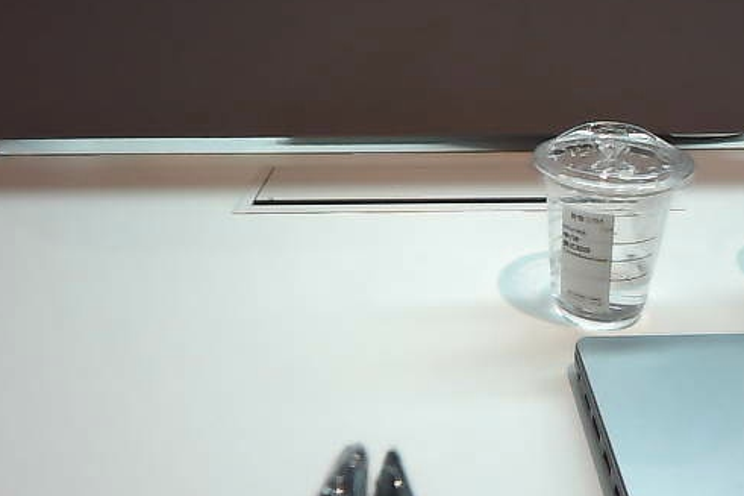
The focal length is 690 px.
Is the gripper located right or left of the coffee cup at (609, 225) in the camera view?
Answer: left
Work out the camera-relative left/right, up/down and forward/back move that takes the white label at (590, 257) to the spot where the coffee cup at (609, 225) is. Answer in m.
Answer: right by 0.008 / up by 0.020 / back by 0.013
